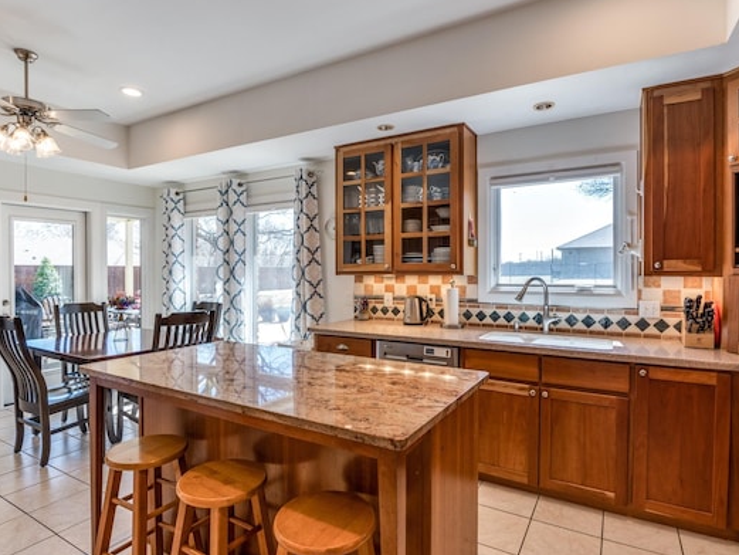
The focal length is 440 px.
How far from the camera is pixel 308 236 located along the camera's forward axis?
13.1ft

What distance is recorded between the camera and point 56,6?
7.69 feet

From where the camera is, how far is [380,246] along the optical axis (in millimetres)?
3453

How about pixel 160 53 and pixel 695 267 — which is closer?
pixel 695 267

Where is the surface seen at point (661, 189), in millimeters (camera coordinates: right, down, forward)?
(1603, -481, 2367)

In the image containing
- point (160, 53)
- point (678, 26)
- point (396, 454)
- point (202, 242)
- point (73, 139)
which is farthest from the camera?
point (202, 242)

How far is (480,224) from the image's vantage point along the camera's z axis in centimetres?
330

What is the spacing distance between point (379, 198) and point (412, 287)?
78 centimetres

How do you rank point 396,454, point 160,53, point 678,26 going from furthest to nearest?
point 160,53
point 678,26
point 396,454

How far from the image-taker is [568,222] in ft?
10.1

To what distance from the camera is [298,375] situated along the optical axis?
1778mm

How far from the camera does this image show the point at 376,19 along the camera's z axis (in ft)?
8.08

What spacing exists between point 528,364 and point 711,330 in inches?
39.2

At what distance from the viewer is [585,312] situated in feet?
9.60

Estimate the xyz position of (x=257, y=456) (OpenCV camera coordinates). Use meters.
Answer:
(-0.44, 0.71, 1.73)

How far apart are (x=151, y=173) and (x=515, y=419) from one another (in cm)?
414

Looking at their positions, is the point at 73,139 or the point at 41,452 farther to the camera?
the point at 73,139

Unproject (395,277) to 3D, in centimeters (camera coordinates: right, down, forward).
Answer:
(22, 0, 368)

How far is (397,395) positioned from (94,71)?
3.15 m

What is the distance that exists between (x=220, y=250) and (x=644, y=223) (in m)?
3.77

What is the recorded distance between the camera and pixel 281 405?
4.48 ft

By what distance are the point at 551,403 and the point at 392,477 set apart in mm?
1657

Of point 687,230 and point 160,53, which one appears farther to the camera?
point 160,53
